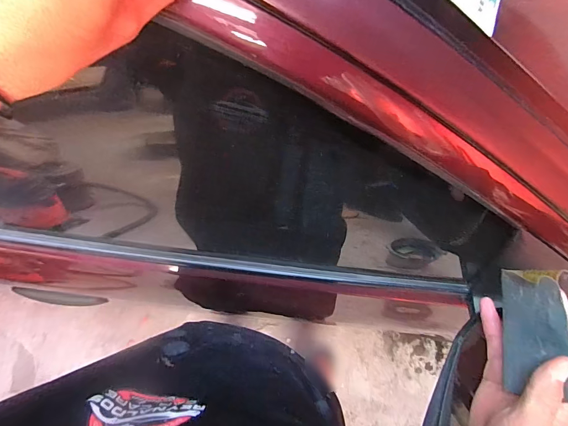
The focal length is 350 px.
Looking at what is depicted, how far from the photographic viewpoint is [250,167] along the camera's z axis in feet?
2.365

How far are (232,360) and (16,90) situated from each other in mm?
355

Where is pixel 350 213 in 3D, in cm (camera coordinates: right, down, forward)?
(34.3, 0.5, 175.2)

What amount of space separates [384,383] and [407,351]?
0.146 meters

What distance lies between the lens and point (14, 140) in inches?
70.18

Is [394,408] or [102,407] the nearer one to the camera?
[102,407]

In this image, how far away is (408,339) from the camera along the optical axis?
1302 mm

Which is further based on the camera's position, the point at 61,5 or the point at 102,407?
the point at 102,407

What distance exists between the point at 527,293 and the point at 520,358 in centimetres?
5.8

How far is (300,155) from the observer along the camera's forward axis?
724 mm

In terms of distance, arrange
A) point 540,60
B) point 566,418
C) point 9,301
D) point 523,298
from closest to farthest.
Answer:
point 566,418 < point 523,298 < point 540,60 < point 9,301

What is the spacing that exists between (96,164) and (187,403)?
196.0 centimetres

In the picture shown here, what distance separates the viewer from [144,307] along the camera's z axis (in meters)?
1.401

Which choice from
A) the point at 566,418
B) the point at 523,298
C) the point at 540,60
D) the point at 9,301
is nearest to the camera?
the point at 566,418

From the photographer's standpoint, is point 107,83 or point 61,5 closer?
point 61,5

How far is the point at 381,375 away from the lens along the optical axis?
1.279 metres

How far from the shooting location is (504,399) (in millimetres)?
299

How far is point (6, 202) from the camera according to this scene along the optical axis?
1.529m

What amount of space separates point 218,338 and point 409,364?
1.056 metres

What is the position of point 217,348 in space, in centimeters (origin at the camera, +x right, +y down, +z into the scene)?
(-8.4, 17.1, 44.5)

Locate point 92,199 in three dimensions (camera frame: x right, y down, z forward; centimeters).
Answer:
(-97.1, -6.8, 182.3)

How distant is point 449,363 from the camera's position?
1.552ft

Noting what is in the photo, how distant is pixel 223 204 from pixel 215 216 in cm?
3.0
